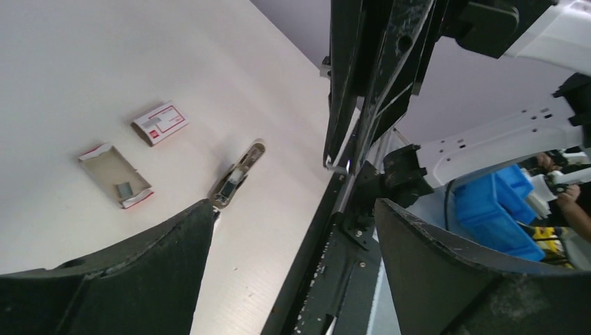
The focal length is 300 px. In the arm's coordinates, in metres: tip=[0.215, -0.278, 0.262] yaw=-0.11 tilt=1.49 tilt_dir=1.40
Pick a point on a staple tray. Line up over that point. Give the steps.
Staple tray: at (115, 175)
Spot straight below the gripper: (161, 292)
Offset right in the picture ≈ -0.080 m
Offset up in the picture ≈ 0.118 m
Picture right, in the arm's axes = (cos(yaw), sin(yaw)) = (cos(-0.11), sin(-0.11)) = (0.994, -0.110)
Picture up, in the arm's axes = (-sin(yaw), cos(yaw)) = (0.110, 0.994)
Move = offset right * picture right + offset up * picture up = -0.080 * (0.994, -0.110) + 0.118 * (0.110, 0.994) = (-0.067, 0.126) m
Target = tip + move = (0.215, -0.278) + (-0.067, 0.126) = (0.148, -0.152) m
Distance to move = sqrt((-0.067)^2 + 0.126^2) = 0.143 m
Lined up before the move (within 0.02 m)? 0.143 >= 0.02, so no
